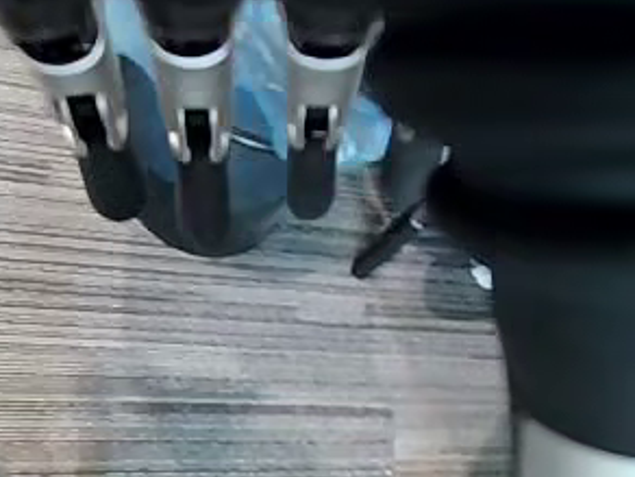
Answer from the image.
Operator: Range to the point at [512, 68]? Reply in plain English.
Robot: The scene depth at the point at [512, 68] is 52 mm.
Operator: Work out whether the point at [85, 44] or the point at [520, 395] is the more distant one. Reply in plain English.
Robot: Seen from the camera, of the point at [85, 44] and the point at [520, 395] the further one is the point at [85, 44].
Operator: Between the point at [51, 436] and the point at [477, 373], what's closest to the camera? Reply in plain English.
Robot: Measured from the camera, the closer of the point at [51, 436] and the point at [477, 373] is the point at [51, 436].
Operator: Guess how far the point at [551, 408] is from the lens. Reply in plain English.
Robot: From where the picture was taken, the point at [551, 408] is about 62 mm away.
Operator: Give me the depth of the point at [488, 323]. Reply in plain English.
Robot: The point at [488, 323] appears at a camera distance of 745 mm.
